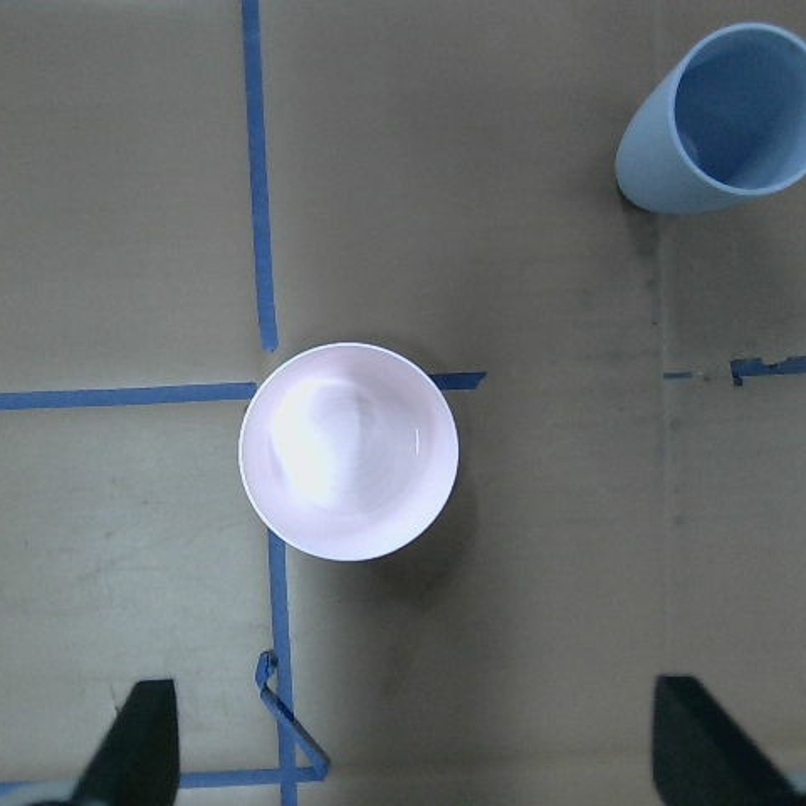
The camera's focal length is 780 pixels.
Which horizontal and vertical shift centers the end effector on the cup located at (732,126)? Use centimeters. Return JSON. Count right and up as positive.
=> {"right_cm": 18.8, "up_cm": 17.9}
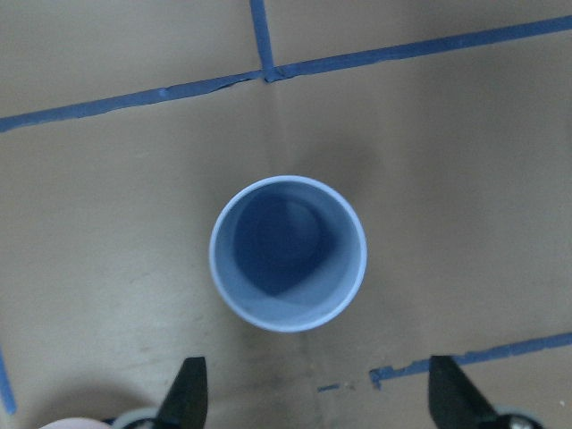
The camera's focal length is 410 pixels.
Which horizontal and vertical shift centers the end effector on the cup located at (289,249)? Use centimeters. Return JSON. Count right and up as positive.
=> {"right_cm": -1.2, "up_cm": 1.7}
